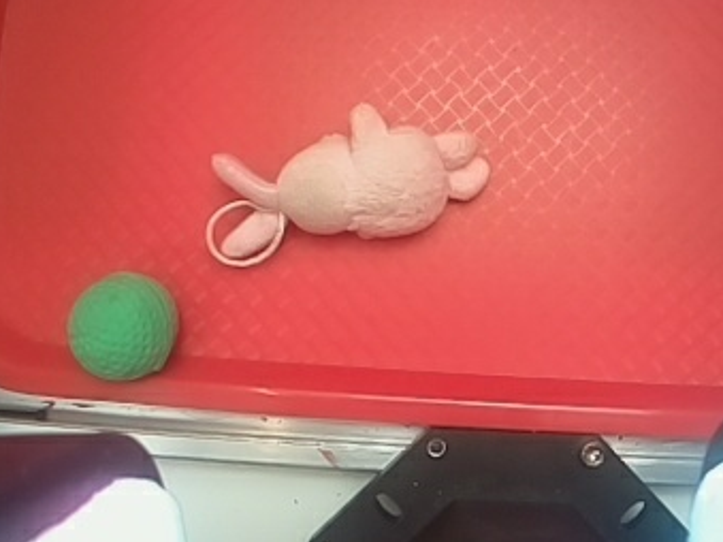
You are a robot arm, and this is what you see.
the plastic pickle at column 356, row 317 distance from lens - no plastic pickle in view
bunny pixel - column 370, row 180
